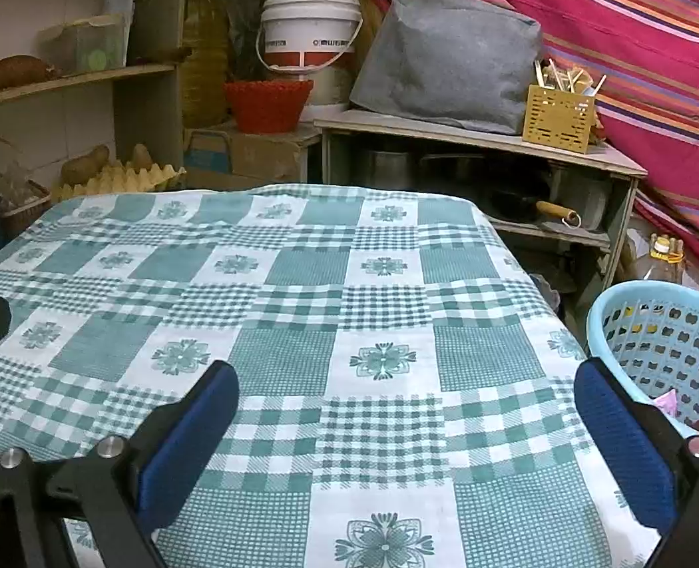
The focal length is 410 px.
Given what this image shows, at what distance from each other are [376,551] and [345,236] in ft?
1.261

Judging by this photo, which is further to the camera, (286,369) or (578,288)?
(578,288)

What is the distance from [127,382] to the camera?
276 mm

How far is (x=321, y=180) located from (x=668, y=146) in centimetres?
104.6

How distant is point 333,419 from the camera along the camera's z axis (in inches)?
10.07

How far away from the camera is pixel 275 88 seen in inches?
34.49

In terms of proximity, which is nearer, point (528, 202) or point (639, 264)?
point (528, 202)

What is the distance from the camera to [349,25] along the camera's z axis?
3.273ft

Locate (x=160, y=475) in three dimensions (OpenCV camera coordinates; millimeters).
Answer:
(-40, 40, 72)

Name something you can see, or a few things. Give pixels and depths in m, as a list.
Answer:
- white bucket (305,34): 0.970 m
- low cabinet (469,137): 0.797 m
- light blue plastic basket (695,369): 0.346 m
- green-and-white checked cloth (295,337): 0.333 m

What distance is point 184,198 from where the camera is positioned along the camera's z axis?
57.9cm

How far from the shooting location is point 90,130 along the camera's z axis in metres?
0.890

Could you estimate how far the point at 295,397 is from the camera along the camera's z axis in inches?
10.72

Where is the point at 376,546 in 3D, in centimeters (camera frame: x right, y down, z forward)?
(0.9, 13.5, 17.9)

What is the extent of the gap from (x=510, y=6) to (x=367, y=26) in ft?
1.445

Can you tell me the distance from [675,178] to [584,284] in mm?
498

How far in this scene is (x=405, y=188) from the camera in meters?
1.047

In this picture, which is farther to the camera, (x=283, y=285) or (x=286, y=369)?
(x=283, y=285)
